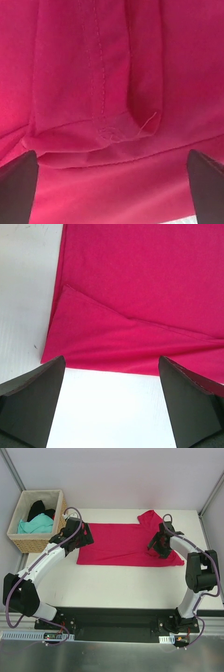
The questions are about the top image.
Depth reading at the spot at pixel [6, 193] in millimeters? around 105 mm
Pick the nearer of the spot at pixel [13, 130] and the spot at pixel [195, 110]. the spot at pixel [195, 110]
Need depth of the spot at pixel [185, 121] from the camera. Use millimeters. around 154 mm
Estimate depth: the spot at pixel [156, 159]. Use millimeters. around 177 mm
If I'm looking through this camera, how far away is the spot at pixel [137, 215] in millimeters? around 203 mm
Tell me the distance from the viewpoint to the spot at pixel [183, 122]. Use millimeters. around 155 mm
